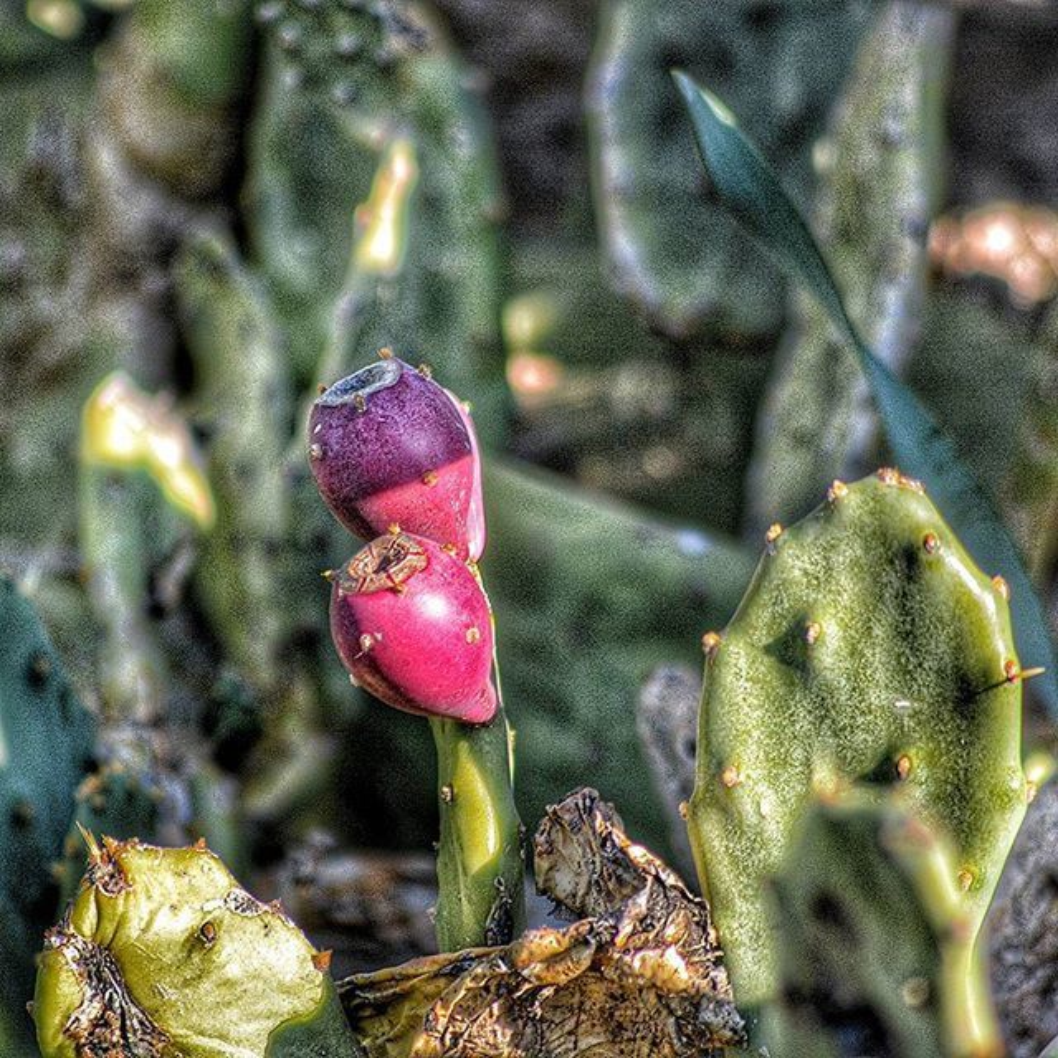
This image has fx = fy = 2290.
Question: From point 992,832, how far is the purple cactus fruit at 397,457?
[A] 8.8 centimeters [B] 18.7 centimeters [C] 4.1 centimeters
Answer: B

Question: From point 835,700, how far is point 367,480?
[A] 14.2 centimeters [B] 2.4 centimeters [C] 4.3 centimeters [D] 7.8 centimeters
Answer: A

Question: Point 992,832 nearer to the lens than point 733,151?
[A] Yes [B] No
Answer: A

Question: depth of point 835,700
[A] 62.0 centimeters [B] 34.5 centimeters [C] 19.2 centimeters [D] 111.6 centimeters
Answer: A

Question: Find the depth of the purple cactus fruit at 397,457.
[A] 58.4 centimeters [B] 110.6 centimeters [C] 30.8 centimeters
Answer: A

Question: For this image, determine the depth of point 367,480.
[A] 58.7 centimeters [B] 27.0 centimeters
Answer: A

